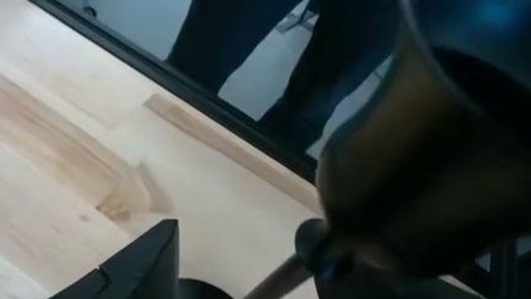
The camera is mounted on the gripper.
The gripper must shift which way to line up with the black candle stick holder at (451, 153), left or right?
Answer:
My answer: right.
